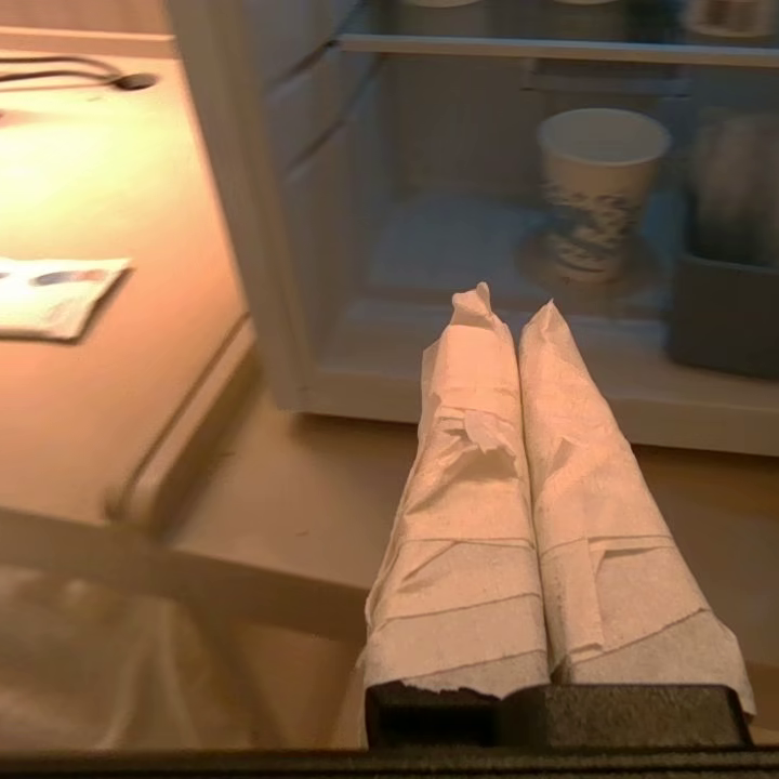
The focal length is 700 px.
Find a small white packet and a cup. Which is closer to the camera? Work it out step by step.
Small white packet: at (29, 299), depth ≈ 54.0 cm
Cup: at (606, 144), depth ≈ 40.3 cm
Comparison: 40.3 < 54.0
Answer: cup
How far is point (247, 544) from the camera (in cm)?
38.8
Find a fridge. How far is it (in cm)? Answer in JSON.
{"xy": [375, 101], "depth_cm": 44.0}
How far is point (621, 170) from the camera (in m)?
0.389
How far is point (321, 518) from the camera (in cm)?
39.7
